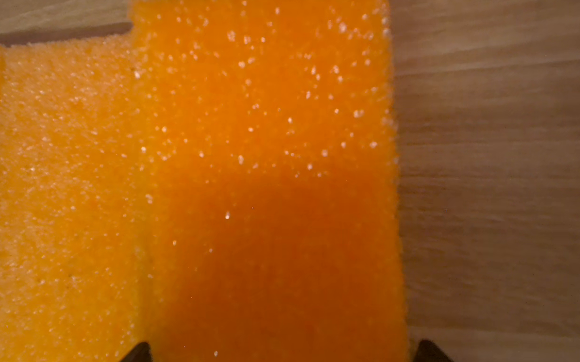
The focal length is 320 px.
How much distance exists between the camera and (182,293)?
0.087 meters

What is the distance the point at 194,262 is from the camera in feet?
0.286

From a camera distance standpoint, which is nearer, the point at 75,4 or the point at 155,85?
the point at 155,85

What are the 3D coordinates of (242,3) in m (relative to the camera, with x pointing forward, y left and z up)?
(0.087, 0.013, 0.046)

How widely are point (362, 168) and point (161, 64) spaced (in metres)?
0.064

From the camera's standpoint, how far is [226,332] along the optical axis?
8.4 cm

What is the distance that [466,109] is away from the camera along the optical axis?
0.103 m

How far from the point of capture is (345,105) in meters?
0.084

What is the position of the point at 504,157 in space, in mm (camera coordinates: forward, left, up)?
(99, -65, 7)

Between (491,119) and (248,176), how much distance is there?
7.8 centimetres

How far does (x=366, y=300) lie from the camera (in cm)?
8.1

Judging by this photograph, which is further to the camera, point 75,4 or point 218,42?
point 75,4

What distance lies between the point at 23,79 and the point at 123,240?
0.071m

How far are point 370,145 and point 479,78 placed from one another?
4.9 centimetres

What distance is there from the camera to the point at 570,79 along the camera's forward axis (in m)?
0.098

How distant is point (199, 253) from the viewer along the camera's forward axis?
8.7 centimetres

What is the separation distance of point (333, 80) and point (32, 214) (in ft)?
0.362

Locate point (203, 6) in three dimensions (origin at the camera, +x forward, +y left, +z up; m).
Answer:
(0.089, 0.025, 0.047)

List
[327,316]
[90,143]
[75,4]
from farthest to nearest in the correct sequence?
[75,4] → [90,143] → [327,316]

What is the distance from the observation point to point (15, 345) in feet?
0.345

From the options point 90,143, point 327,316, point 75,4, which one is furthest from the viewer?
point 75,4

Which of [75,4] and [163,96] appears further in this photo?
[75,4]

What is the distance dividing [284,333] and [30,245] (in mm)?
93
